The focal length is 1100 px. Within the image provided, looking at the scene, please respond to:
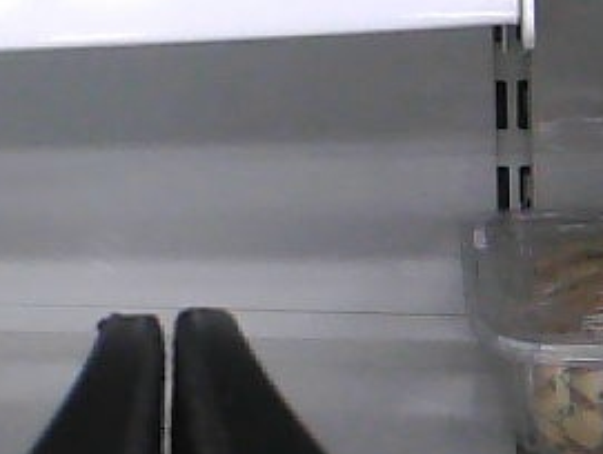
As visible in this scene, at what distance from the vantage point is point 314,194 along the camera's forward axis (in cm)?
64.6

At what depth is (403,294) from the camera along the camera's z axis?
0.66 m

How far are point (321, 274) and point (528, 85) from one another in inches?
6.43

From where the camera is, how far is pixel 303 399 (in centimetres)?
62.6

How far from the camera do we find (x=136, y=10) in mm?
255

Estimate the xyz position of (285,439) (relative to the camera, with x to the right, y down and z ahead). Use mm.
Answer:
(-1, 17, 91)

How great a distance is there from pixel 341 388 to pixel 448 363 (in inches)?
2.54

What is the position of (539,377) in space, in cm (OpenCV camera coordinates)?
(10.3, 6.5, 51.2)

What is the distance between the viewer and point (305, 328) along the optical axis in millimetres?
680

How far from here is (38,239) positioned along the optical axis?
2.262 ft

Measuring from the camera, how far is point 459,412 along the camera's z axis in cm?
60.7

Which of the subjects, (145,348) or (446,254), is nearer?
(145,348)

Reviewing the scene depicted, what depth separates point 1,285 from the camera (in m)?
0.71

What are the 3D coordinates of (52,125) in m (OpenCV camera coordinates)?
(-0.151, -0.061, 0.655)

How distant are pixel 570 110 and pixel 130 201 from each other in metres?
0.26

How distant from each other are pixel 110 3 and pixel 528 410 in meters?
0.34

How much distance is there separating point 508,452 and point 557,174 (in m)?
0.15

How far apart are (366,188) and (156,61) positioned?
14.1 centimetres

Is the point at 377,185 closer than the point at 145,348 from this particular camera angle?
No

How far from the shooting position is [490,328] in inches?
19.77

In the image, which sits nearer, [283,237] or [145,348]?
[145,348]
